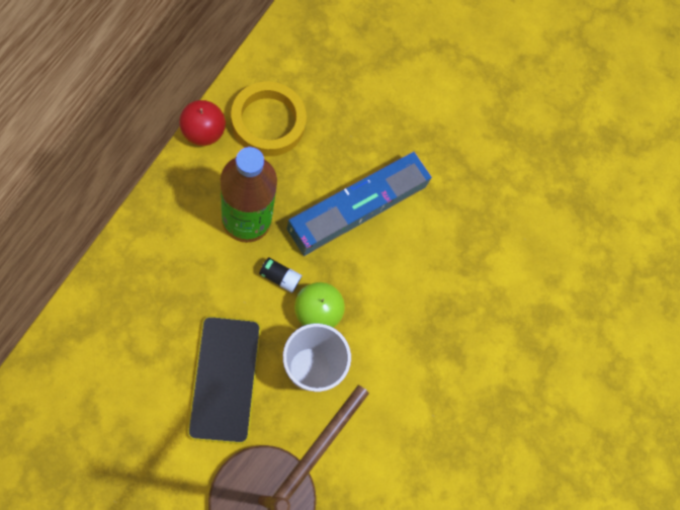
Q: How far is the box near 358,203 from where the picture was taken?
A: Around 998 mm.
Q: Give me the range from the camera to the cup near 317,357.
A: 965 mm, roughly.
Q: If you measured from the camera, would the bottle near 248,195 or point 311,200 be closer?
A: Should be the bottle near 248,195.
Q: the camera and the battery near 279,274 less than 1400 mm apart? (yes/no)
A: yes
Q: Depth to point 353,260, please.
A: 1015 mm.
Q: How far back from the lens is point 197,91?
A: Roughly 1937 mm from the viewpoint.
